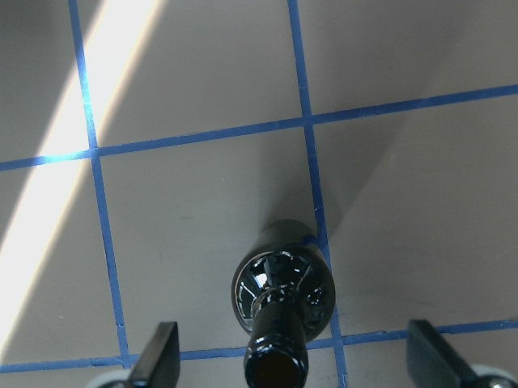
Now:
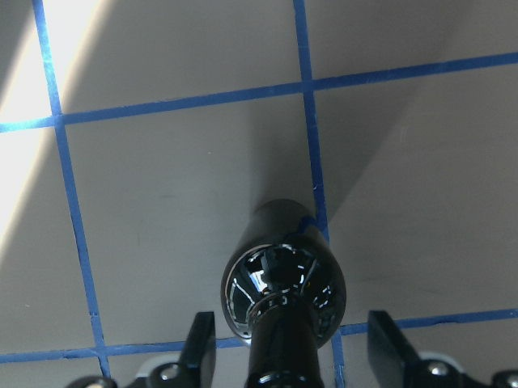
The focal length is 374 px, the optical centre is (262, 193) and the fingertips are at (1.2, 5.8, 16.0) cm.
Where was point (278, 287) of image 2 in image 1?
[276, 283]
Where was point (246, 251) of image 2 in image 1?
[251, 258]
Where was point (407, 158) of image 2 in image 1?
[398, 182]
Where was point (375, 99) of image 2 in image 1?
[367, 130]
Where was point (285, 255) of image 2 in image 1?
[284, 260]
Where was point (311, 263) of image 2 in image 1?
[306, 268]
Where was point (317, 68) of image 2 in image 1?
[315, 105]
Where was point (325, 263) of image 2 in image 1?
[318, 269]
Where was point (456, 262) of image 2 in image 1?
[447, 276]
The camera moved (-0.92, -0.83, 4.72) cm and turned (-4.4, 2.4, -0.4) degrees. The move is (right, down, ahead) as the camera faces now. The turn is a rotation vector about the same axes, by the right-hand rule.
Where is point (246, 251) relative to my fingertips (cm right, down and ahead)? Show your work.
Match in image 1: (251, 258)
Lens distortion: small
Corrected for the turn = (251, 258) rotated by (4.4, -2.4, 0.4) degrees = (235, 229)
Parallax in y = 229 - 251 = -22 px
Pixels from centre = 229 - 193 = 36 px
Depth = (focal length × move down - pixels from centre × move ahead) / parallax = (374 × (-0.83) - 36 × 4.72) / (-22) = (-310.42 - 169.92) / (-22) = -480.34 / (-22) = 21.8 cm
Right of the camera = (x - centre x) × depth / focal length = (246 - 262) × 21.8 / 374 = -0.9 cm
Down from the camera = (y - centre y) × depth / focal length = (251 - 193) × 21.8 / 374 = 3.4 cm
Offset = (right, down, depth) - fingertips = (-0.9, 3.4, 21.8) - (1.2, 5.8, 16.0) = (-2.1, -2.4, 5.8) cm
If I closed now, would that point be between the fingertips? no
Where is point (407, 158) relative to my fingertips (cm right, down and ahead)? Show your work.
Match in image 1: (398, 182)
Lens distortion: small
Corrected for the turn = (398, 182) rotated by (4.4, -2.4, 0.4) degrees = (381, 154)
Parallax in x = 381 - 407 = -26 px
Pixels from centre = 381 - 262 = 119 px
Depth = (focal length × move right - pixels from centre × move ahead) / parallax = (374 × (-0.92) - 119 × 4.72) / (-26) = (-344.08 - 561.68) / (-26) = -905.76 / (-26) = 34.8 cm
Right of the camera = (x - centre x) × depth / focal length = (407 - 262) × 34.8 / 374 = 13.5 cm
Down from the camera = (y - centre y) × depth / focal length = (158 - 193) × 34.8 / 374 = -3.3 cm
Offset = (right, down, depth) - fingertips = (13.5, -3.3, 34.8) - (1.2, 5.8, 16.0) = (12.3, -9.1, 18.8) cm
If I closed now, would that point be between the fingertips? no
